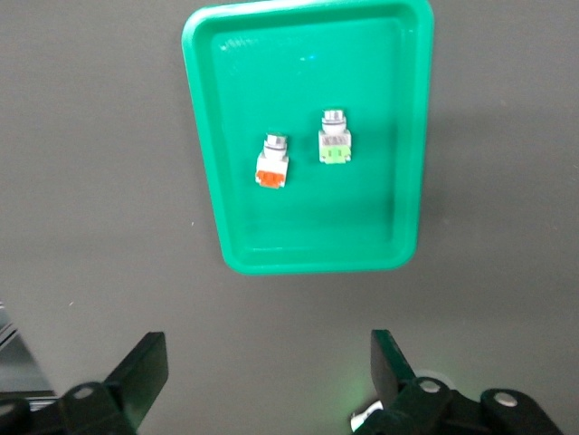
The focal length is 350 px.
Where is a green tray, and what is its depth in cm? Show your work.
Position in the image: (204, 136)
Endpoints: (199, 137), (425, 137)
Span in the image = 425 - 199 = 226 px
Real span ≈ 26.5 cm
Depth = focal length * real span / span in the image = 350 * 26.5 / 226 = 41.0 cm
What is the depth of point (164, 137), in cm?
44.7
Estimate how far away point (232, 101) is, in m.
0.424
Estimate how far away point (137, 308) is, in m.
0.578
